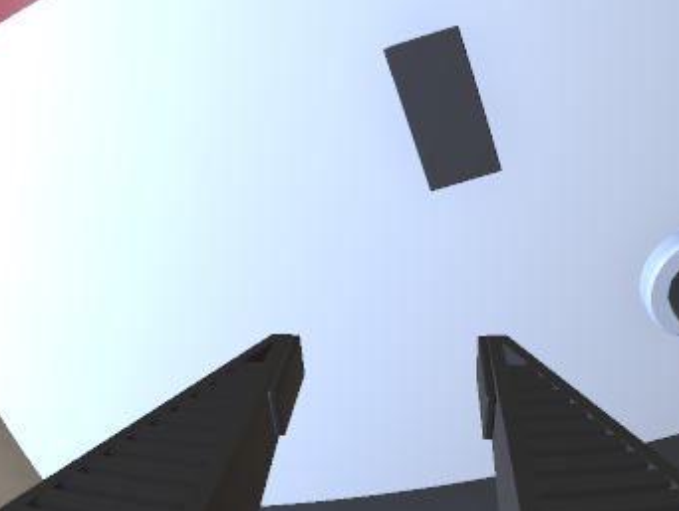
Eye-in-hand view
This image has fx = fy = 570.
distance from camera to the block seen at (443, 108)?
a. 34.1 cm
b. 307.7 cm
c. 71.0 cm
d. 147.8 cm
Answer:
a.
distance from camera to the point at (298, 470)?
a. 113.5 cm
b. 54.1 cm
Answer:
b.
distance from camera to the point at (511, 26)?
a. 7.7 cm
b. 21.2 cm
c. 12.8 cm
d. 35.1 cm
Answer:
d.
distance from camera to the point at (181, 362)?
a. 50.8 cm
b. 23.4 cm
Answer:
a.
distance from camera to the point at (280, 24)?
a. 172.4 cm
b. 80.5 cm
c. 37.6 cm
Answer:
c.
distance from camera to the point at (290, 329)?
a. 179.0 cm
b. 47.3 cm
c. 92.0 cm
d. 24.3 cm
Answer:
b.
